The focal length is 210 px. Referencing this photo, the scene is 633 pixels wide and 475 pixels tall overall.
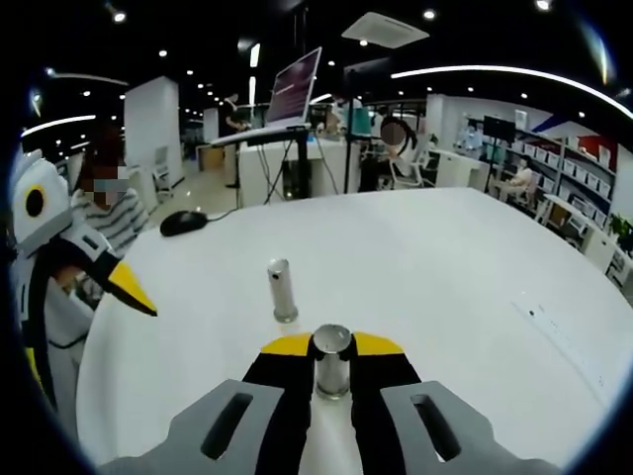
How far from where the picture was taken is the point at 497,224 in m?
0.426

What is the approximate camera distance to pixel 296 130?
459 millimetres

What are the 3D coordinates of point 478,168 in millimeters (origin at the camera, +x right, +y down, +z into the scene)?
(2481, -1199, 2643)

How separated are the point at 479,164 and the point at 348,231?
354.6cm

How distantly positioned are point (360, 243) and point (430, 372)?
0.218 metres

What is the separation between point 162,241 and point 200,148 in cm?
517.9

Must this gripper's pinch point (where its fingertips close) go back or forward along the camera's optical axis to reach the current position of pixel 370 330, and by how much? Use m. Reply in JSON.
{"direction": "forward", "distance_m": 0.062}

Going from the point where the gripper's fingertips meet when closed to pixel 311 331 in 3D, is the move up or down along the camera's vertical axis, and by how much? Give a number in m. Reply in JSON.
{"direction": "down", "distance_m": 0.023}

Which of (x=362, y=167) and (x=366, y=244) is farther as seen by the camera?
(x=362, y=167)

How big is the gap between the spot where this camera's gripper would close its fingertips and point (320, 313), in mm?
81

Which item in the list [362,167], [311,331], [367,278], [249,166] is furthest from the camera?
[362,167]

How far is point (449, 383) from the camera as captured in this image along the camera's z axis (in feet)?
0.418

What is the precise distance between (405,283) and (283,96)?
67.6cm

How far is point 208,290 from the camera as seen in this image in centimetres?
22.3

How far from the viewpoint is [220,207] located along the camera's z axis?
8.131 ft

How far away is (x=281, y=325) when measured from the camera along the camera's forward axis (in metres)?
0.190

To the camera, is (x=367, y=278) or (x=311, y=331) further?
(x=367, y=278)

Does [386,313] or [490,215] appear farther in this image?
[490,215]

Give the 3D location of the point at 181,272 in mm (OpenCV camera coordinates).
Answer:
(-208, 44, 246)

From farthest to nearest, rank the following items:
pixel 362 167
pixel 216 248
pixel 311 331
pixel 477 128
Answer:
1. pixel 477 128
2. pixel 362 167
3. pixel 216 248
4. pixel 311 331

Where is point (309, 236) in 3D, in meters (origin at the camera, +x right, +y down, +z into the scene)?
(-0.029, -0.009, 0.343)

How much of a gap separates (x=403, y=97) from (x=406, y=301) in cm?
612.1

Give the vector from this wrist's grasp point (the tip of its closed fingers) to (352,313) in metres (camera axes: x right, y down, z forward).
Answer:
(0.022, 0.012, 0.081)

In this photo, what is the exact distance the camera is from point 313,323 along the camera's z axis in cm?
19.5

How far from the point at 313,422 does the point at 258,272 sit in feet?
0.624

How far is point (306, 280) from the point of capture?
250 mm

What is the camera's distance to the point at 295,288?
0.237 meters
